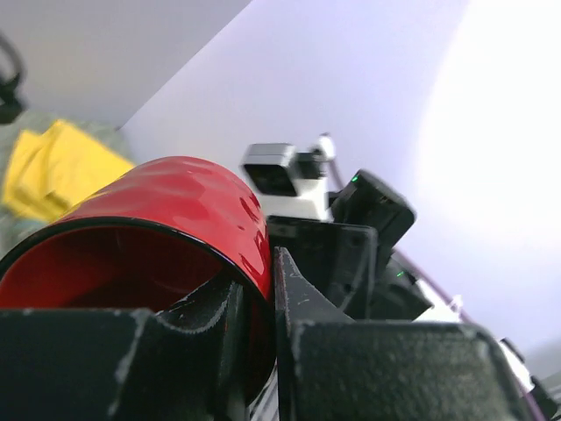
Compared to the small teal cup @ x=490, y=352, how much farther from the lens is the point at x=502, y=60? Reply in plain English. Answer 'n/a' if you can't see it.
n/a

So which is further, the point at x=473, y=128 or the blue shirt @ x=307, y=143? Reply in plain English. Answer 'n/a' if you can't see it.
n/a

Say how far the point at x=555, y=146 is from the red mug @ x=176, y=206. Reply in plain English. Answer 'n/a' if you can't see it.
Around 77.2 cm.

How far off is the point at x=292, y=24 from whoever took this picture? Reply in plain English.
Maybe 73.7 cm.

